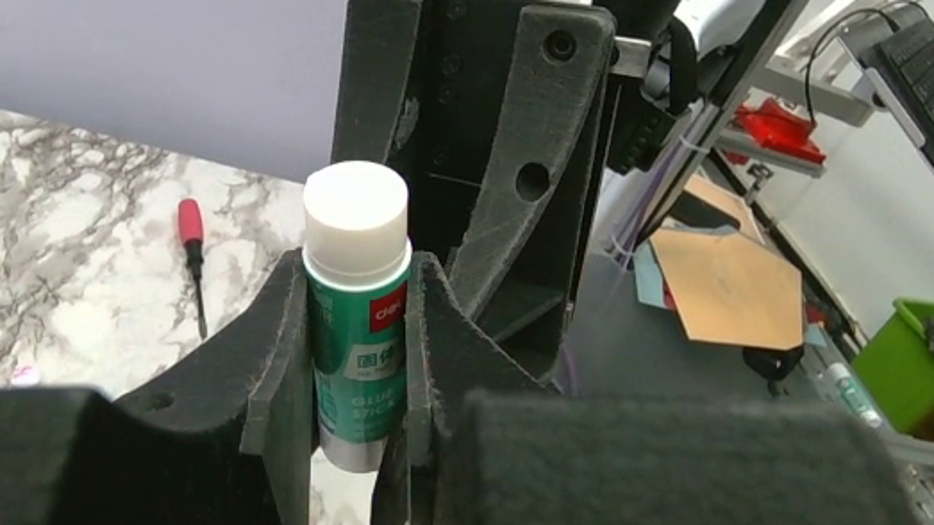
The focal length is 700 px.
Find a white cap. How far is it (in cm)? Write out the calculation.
Pixel: (352, 199)
Edge pixels: (356, 161), (356, 286)
Span in the image = 286 − 161 = 125 px
Actual span ≈ 2.1 cm
Distance from the camera = focal length × actual span ÷ span in the image = 700 × 2.1 ÷ 125 = 11.8 cm
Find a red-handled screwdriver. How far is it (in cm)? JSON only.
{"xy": [190, 229], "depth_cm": 68.3}
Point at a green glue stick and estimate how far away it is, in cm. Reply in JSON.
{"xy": [358, 247], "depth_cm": 11.5}
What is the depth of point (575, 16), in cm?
16.6
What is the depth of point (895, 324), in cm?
206.6
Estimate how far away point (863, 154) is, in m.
2.647
